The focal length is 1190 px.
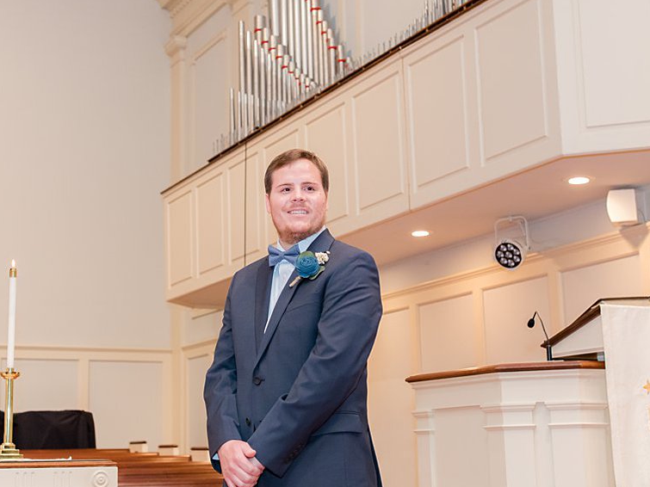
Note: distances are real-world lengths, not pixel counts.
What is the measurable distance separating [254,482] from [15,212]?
25.6 ft

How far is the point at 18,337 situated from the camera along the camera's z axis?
9912 mm

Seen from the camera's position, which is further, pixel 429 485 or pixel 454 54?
pixel 454 54

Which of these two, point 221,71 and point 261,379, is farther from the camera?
point 221,71

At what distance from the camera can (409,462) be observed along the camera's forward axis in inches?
304

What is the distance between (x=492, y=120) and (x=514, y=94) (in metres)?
0.22

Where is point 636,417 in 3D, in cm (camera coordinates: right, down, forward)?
(103, 57, 400)

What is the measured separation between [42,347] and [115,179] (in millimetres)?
1669

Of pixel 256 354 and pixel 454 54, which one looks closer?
pixel 256 354

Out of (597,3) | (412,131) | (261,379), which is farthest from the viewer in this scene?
(412,131)

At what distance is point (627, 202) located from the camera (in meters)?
5.93

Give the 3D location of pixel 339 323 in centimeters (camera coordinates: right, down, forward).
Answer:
(3, 19, 280)

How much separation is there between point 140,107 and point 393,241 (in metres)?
4.30

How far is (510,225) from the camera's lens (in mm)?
6747

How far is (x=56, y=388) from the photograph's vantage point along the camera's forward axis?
998 cm

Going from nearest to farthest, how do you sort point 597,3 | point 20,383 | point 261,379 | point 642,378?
point 261,379
point 642,378
point 597,3
point 20,383

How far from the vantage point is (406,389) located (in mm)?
7850

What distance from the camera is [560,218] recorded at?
660 centimetres

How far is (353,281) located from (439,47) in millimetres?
3673

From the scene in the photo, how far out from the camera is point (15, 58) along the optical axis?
10299 millimetres

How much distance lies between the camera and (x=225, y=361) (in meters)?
3.07

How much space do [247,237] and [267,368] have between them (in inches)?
212

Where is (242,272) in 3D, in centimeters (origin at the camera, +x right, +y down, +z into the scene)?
(-22, 8, 313)
